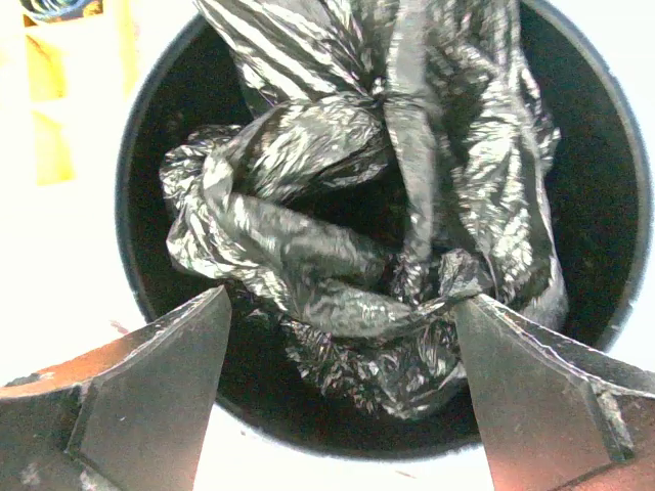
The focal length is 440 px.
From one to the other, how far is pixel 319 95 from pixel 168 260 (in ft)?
0.309

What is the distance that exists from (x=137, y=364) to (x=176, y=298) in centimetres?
10.4

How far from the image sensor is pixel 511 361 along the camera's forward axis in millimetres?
97

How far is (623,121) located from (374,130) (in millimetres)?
112

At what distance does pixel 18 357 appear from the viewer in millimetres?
433

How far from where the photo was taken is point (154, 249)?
18.7 cm

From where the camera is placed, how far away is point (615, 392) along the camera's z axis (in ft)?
0.199

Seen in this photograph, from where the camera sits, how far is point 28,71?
1.450 ft

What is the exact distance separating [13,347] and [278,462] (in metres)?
0.280

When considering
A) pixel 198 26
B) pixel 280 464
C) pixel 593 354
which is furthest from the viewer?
pixel 280 464

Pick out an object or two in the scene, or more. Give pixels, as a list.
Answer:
- trash bags (344, 205)

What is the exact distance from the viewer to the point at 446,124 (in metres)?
0.160

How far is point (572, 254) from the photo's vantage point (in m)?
0.209

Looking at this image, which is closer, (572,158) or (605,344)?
(605,344)

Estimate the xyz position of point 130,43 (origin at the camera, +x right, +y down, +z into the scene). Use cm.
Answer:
(-20.7, -21.3, 47.2)

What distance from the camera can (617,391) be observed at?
0.202ft

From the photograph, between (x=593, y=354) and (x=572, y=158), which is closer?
(x=593, y=354)

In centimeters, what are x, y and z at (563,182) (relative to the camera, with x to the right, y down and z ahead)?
(12.1, -3.2, 22.1)
